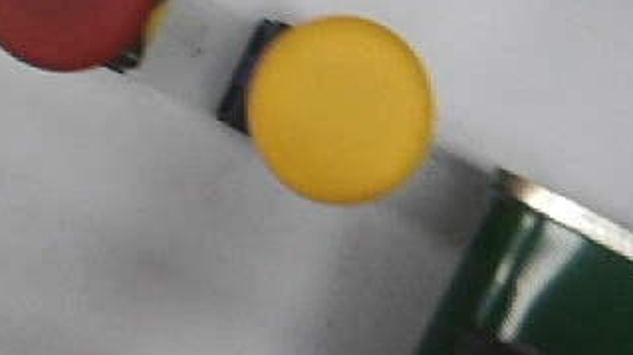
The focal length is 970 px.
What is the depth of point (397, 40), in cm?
20.0
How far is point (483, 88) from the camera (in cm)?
27.5
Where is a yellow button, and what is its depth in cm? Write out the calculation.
Pixel: (340, 112)
Edges: (318, 19), (363, 200)
Size in the image = √((363 - 318)² + (200 - 19)²) = 187 px
True size ≈ 3.9 cm
Depth = focal length × true size / size in the image = 970 × 3.9 / 187 = 20.2 cm
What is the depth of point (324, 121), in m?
0.200
